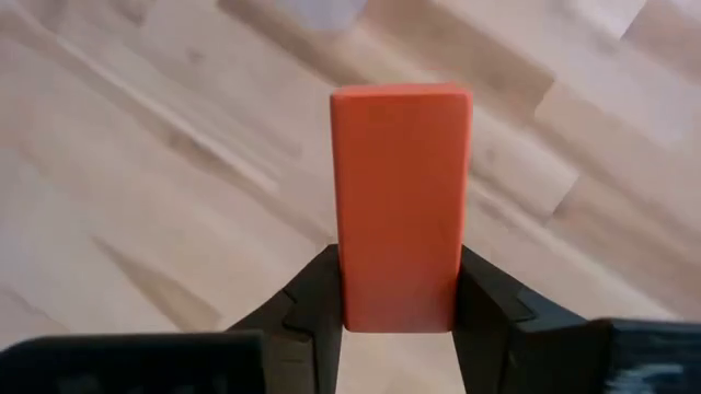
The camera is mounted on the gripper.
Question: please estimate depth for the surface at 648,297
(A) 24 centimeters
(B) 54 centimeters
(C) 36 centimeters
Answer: A

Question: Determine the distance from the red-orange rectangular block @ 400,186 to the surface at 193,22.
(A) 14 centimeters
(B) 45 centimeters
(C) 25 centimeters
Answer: C

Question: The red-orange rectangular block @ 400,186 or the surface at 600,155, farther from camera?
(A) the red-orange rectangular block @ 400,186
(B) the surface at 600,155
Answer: B

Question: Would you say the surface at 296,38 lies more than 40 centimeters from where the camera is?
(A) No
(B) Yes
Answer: A

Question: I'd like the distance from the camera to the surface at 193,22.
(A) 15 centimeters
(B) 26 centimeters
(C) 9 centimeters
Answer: B

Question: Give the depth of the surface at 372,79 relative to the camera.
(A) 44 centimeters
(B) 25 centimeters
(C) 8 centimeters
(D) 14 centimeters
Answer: B

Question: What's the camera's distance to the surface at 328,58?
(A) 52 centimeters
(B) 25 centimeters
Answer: B

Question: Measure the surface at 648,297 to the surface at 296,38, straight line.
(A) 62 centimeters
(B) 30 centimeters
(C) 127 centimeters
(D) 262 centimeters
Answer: B

